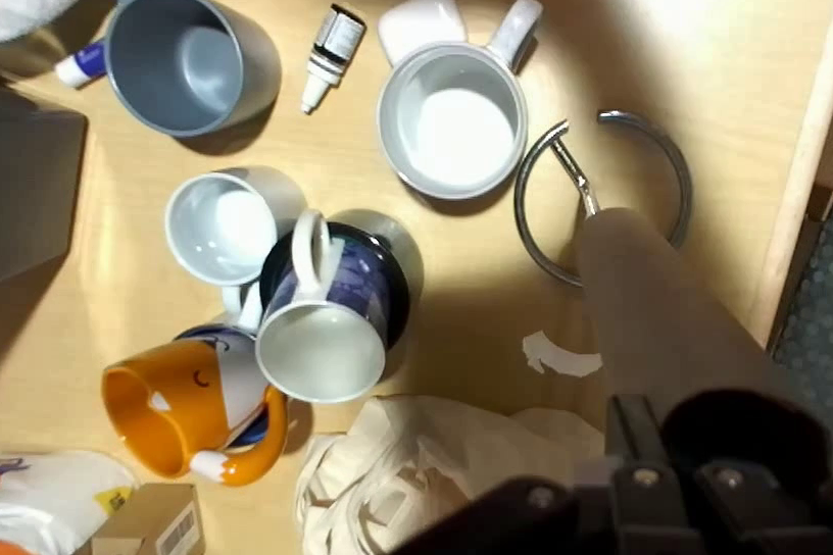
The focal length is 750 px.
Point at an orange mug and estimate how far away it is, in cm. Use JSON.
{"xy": [185, 393], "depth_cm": 47.7}
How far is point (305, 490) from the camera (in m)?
0.639
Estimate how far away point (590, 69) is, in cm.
53.8
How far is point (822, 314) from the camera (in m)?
0.906
